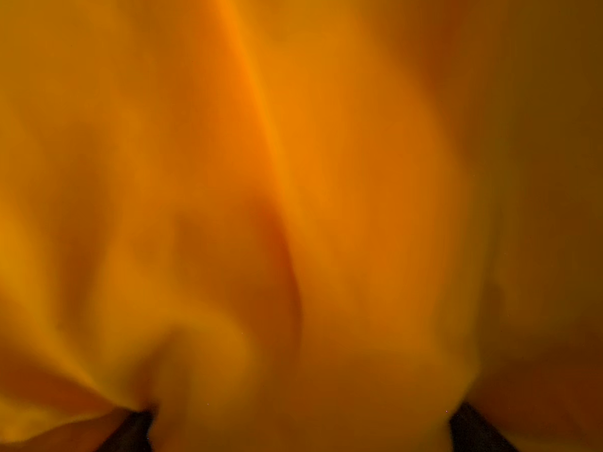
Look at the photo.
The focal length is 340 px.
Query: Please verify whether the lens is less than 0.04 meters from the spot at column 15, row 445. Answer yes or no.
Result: No
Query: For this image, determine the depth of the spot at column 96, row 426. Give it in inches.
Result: 3.5 inches
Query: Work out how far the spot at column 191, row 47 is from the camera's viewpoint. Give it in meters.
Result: 0.062 meters
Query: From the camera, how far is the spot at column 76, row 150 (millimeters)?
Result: 62 millimeters
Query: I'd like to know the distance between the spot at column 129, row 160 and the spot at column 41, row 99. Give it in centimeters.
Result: 1.7 centimeters
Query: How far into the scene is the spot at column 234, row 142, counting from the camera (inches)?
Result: 2.7 inches
